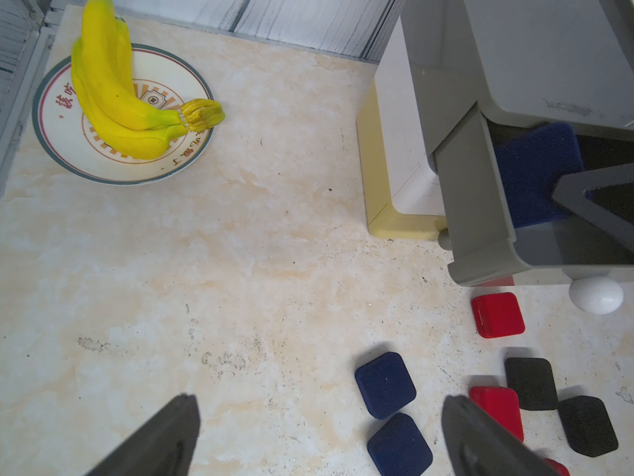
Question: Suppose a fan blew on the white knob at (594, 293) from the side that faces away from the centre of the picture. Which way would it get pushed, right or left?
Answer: Left.

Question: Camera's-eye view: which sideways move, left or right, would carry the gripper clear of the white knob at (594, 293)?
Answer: Left.

